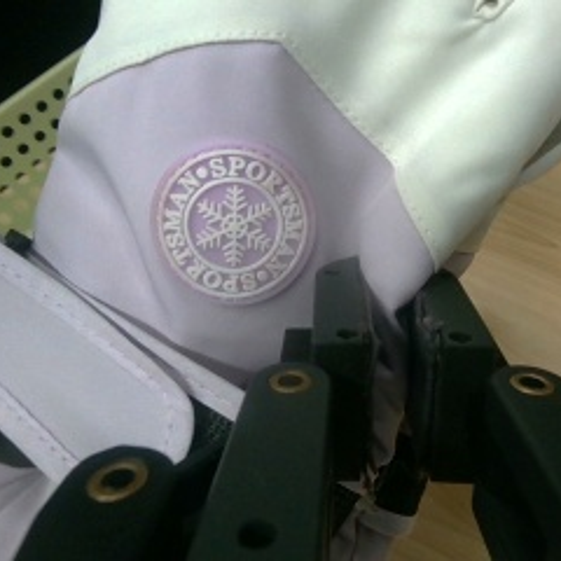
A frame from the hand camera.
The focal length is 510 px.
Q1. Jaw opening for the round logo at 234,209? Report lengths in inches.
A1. ~1.1 in

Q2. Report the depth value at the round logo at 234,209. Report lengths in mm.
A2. ~93 mm

